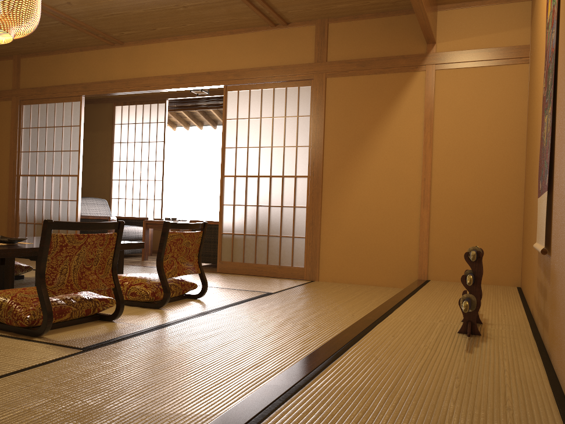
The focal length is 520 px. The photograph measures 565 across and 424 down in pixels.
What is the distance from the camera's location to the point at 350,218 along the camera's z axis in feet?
15.7

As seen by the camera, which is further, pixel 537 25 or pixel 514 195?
pixel 514 195

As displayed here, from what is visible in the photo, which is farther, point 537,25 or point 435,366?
point 537,25

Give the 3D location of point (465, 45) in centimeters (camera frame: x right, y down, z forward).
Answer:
(158, -143, 445)

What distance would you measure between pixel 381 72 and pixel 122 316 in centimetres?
315

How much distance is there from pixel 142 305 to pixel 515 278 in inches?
118

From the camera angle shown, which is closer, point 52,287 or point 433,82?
point 52,287

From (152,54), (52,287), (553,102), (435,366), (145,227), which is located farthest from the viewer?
(145,227)

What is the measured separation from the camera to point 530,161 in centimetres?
365

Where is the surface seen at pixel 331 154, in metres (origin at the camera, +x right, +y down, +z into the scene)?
(0.46, -0.54, 4.89)

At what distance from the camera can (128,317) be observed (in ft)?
9.51

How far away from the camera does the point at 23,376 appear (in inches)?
71.4

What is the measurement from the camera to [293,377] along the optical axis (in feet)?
5.28

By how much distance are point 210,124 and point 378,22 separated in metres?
4.89

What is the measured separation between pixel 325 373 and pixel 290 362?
1.49 feet

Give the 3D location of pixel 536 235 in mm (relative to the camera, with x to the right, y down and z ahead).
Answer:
(1328, 122, 2685)

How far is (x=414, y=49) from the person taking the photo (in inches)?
182

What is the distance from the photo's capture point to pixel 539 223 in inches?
97.2

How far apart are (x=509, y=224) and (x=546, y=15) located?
1945 millimetres

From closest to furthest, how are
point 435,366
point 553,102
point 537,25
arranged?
point 435,366, point 553,102, point 537,25

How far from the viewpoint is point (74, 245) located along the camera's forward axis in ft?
8.18

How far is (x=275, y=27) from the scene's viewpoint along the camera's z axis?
5.13 metres

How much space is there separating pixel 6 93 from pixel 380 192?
194 inches
